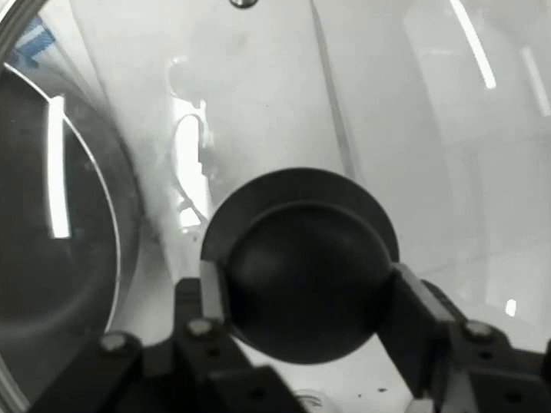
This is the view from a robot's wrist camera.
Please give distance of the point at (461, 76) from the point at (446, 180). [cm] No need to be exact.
7 cm
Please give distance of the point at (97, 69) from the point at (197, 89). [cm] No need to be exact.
7 cm
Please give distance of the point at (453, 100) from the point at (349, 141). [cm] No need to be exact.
7 cm
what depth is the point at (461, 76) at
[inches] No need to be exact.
15 in
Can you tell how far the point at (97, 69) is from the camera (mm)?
377 mm
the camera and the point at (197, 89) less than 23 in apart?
yes
